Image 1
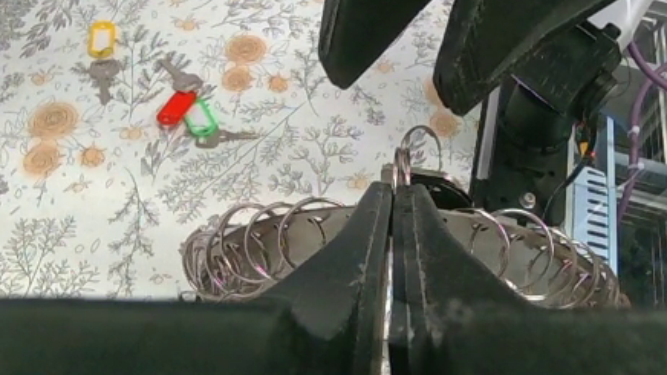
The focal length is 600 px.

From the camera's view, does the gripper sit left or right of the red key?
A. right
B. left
A
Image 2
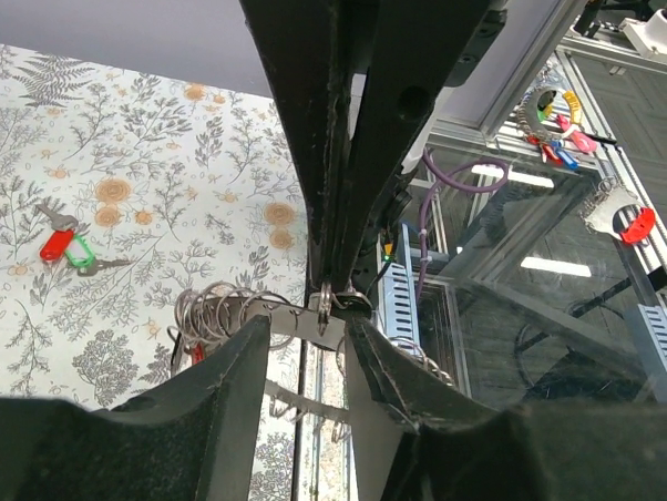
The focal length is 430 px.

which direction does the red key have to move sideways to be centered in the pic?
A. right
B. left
A
